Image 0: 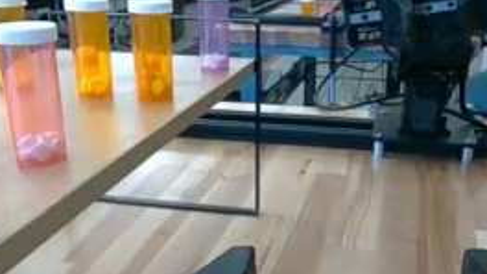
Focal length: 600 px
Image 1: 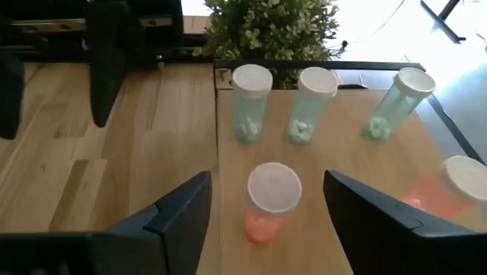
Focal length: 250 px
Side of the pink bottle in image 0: left.
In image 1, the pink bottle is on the right.
